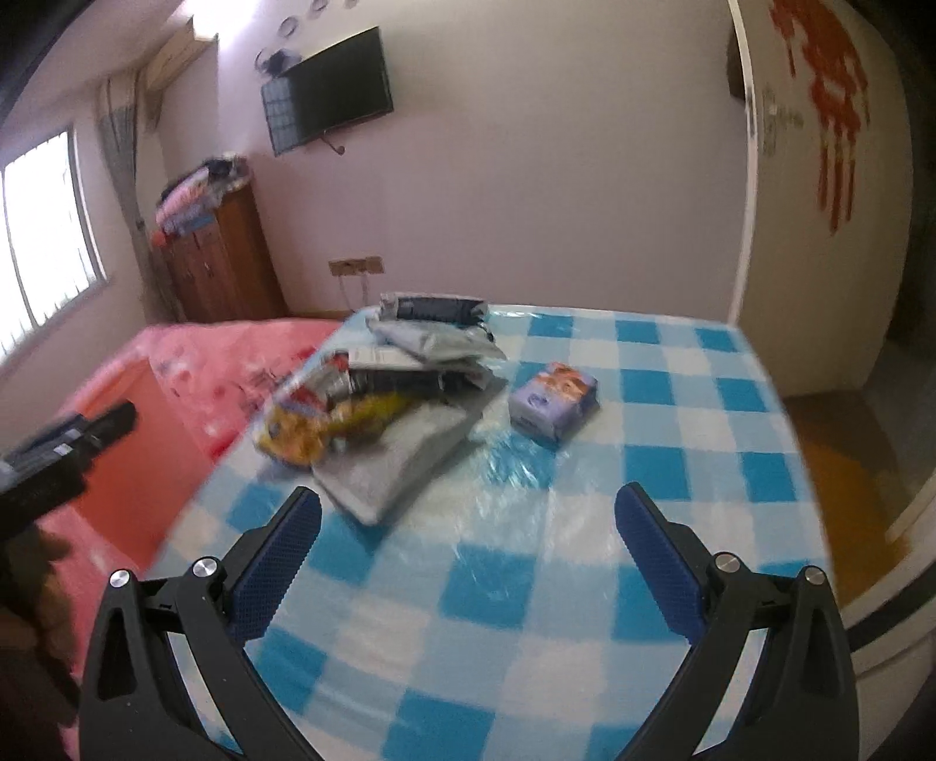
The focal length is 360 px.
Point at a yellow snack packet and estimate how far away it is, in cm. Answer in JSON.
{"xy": [305, 434], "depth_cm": 30.6}
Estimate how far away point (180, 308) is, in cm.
196.5
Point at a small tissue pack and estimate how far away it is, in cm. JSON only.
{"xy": [553, 407], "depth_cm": 30.3}
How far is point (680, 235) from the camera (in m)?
1.113
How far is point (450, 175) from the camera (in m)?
1.275
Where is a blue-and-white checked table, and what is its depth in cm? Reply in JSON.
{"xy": [527, 586], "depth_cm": 21.1}
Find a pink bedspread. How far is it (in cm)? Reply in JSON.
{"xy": [223, 346], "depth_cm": 81.3}
